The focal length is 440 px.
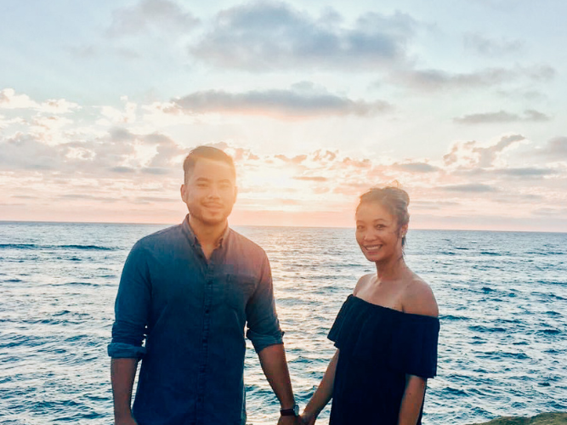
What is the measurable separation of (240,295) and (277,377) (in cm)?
79

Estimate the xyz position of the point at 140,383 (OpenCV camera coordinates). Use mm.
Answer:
(-923, 1107, 2811)

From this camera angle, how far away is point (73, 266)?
41.1 meters

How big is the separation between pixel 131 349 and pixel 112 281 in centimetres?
3167

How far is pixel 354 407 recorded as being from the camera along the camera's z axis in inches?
119

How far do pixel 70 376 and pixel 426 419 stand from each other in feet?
30.9

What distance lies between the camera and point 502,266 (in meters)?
53.9

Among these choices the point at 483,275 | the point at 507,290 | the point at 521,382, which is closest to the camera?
the point at 521,382

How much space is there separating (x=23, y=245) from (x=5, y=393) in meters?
65.3

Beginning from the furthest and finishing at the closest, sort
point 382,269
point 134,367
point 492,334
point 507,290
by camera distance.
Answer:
point 507,290, point 492,334, point 382,269, point 134,367

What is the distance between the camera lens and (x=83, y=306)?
22.1m

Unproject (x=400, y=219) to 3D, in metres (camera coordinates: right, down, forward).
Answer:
(0.86, 0.05, 3.17)

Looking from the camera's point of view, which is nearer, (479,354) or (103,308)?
(479,354)

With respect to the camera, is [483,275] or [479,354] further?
[483,275]

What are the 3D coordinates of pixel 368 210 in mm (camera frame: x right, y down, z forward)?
(622, -15, 3186)

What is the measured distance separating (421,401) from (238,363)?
1220 millimetres

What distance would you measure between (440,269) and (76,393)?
4391 cm

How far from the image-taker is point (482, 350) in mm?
15960

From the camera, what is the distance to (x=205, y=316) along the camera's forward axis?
276 centimetres

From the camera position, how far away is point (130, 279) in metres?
2.74

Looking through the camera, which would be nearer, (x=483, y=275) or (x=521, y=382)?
(x=521, y=382)

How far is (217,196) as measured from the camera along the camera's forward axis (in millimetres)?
2892

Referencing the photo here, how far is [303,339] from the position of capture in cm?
1650
